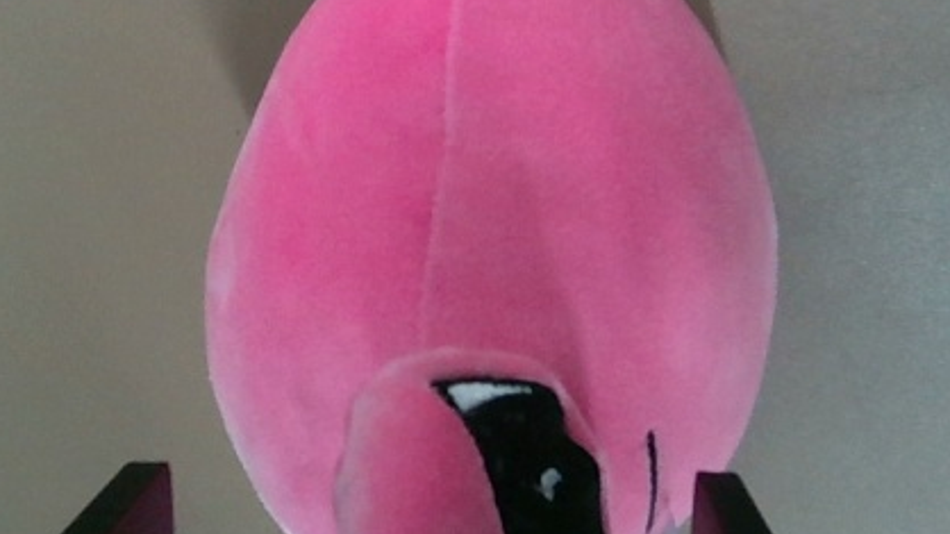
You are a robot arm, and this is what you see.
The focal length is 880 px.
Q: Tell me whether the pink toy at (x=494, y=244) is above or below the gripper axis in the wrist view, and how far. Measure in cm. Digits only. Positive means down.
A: -5.5
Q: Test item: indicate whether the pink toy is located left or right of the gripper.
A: right
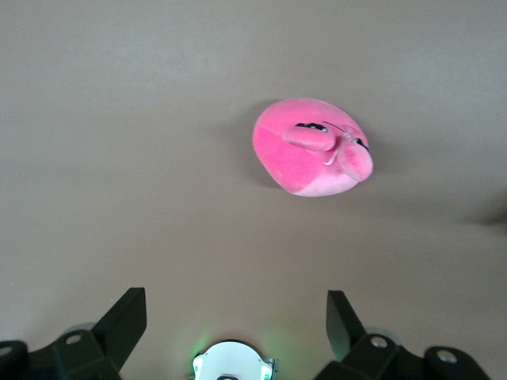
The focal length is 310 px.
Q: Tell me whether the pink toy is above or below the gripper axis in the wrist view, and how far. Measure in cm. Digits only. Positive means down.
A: -10.0
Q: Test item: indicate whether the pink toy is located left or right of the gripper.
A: right
